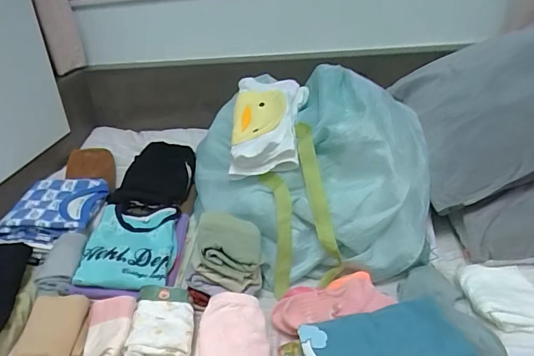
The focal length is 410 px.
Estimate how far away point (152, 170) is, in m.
0.906
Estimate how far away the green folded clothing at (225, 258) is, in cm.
63.5
